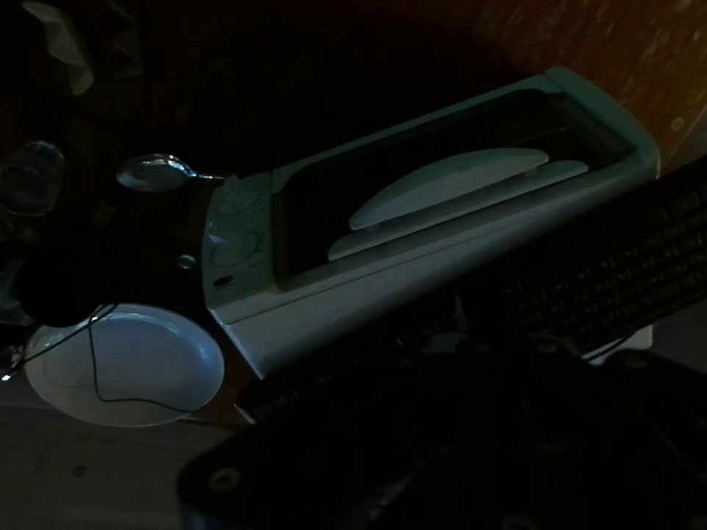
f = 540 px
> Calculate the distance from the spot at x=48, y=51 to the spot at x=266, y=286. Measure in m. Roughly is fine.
0.28 m
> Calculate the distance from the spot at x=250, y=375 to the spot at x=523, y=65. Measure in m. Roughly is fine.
0.52 m
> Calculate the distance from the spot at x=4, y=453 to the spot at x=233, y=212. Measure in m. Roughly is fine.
1.54 m
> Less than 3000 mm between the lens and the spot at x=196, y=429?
Yes
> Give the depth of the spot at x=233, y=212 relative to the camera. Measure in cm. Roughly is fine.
49 cm
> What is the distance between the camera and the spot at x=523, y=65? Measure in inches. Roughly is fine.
21 in
